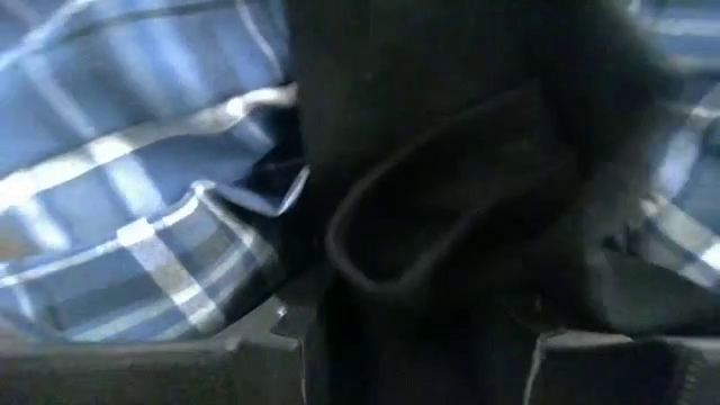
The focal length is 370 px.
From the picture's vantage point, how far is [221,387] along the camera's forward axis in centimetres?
3.6

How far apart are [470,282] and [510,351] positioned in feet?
0.062

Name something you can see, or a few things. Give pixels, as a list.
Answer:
- black garment (451, 169)
- navy plaid garment (134, 169)

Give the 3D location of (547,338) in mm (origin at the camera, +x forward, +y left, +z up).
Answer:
(60, -31, -22)

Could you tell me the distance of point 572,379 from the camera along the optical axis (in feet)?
0.173

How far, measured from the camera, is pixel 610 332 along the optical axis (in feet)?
0.202

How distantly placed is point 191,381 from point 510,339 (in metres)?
0.057

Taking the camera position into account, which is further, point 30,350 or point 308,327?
point 308,327

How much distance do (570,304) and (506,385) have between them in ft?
0.067

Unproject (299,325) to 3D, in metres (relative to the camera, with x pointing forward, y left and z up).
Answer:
(0.063, 0.011, -0.021)

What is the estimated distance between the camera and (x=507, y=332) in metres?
0.070

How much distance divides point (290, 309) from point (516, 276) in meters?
0.049

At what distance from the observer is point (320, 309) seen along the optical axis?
0.070m

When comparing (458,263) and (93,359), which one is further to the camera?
(458,263)

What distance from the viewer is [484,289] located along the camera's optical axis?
8.1cm

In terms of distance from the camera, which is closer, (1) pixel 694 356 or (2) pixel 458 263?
(1) pixel 694 356

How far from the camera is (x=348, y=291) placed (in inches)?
3.38

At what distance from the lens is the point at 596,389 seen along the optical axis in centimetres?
4.8
